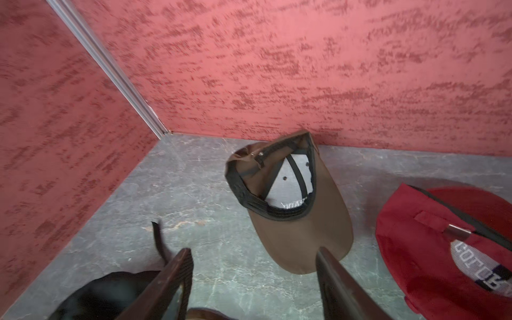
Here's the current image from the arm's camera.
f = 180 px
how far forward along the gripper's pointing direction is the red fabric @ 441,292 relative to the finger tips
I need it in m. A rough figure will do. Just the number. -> 0.06
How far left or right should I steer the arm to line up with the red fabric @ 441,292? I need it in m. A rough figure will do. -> right: 0.22
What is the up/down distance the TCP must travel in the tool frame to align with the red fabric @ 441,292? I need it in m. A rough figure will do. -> down: 0.14
